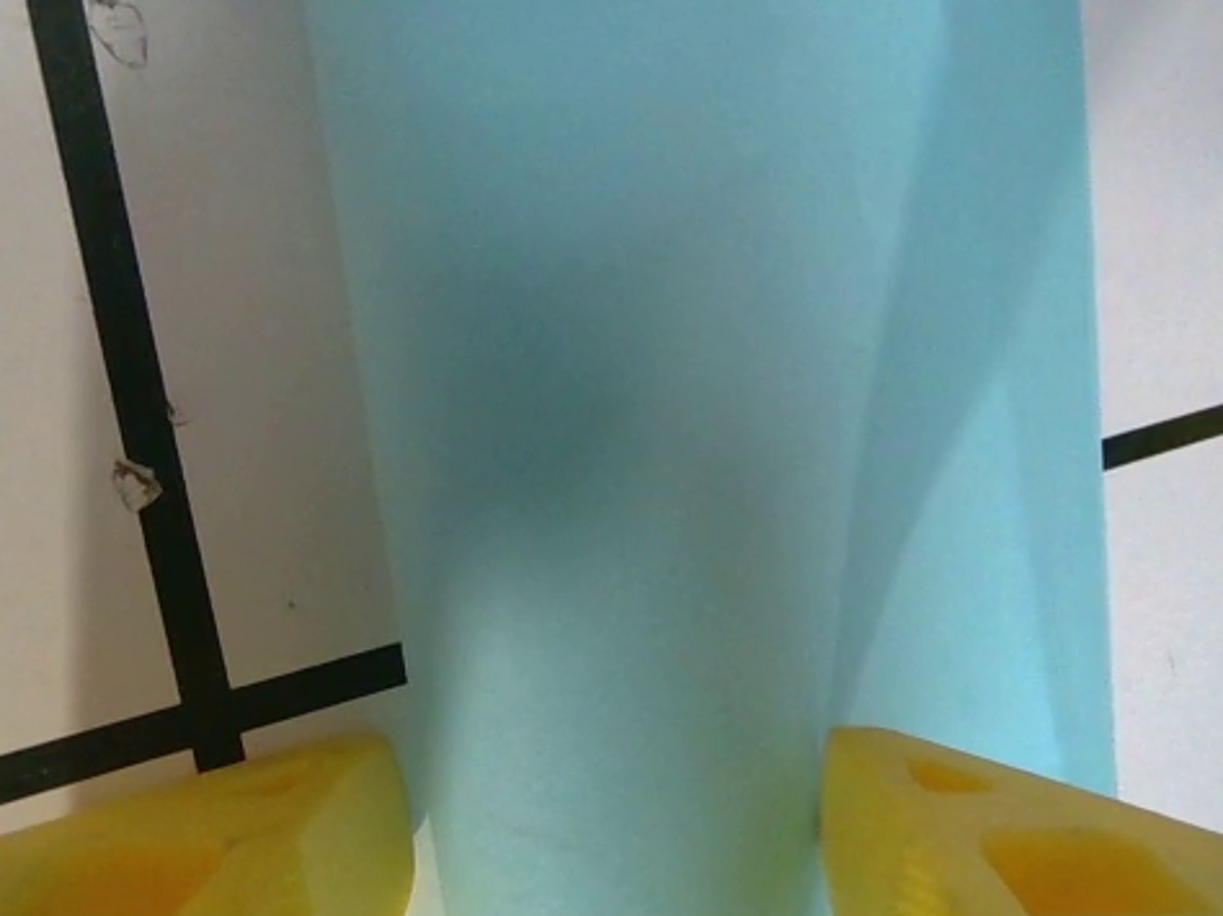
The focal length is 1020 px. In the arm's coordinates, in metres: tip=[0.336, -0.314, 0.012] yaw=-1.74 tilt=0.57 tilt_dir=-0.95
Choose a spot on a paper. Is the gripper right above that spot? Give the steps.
Paper: pixel (641, 295)
Going straight down, the gripper lands at: (589, 766)
Gap right in the picture ≈ 0.005 m
Gap up in the picture ≈ 0.043 m
Picture right, in the arm's axes = (cos(yaw), sin(yaw)) = (cos(-1.74), sin(-1.74)) = (-0.168, -0.986)
Picture up, in the arm's axes = (-sin(yaw), cos(yaw)) = (0.986, -0.168)
Move = gap right * picture right + gap up * picture up = 0.005 * (-0.168, -0.986) + 0.043 * (0.986, -0.168) = (0.042, -0.012) m
New position = tip + move = (0.336, -0.314) + (0.042, -0.012) = (0.378, -0.326) m
Distance to move = sqrt(0.042^2 + (-0.012)^2) = 0.044 m
Lined up (within 0.02 m)? 0.044 >= 0.02, so no
